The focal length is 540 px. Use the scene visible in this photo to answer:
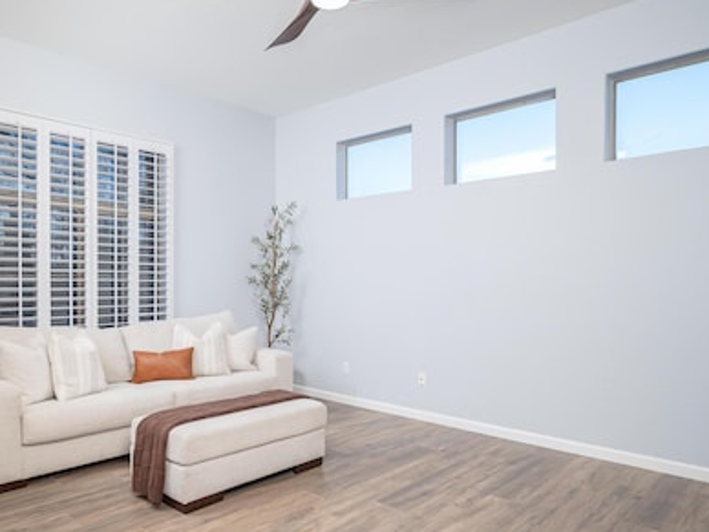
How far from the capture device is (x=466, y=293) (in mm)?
4674

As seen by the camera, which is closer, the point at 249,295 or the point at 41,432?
the point at 41,432

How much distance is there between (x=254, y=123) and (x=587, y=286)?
3867 mm

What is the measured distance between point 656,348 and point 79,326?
14.2ft

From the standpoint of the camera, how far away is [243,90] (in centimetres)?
533

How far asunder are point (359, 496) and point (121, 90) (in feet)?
13.1

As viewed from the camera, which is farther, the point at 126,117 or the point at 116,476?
the point at 126,117

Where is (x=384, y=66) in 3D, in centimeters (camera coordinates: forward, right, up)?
(484, 25, 178)

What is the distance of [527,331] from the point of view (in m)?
4.36

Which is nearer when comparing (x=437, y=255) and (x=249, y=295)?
(x=437, y=255)

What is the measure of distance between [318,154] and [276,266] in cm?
133

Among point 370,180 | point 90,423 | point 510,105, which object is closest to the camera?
point 90,423

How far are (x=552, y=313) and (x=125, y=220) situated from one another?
3.70 m

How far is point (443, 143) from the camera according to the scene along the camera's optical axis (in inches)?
191

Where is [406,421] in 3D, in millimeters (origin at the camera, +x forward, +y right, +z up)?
(4893, 434, -1367)

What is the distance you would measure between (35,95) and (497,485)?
4.50m

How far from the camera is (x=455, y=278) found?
4741 millimetres

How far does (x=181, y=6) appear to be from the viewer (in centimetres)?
361

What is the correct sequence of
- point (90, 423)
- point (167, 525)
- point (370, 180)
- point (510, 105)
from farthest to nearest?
point (370, 180), point (510, 105), point (90, 423), point (167, 525)

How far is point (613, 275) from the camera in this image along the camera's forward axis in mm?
3995

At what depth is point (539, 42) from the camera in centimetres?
433

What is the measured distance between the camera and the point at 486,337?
15.0 ft

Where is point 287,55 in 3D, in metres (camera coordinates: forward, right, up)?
(4.51, -0.58, 1.78)
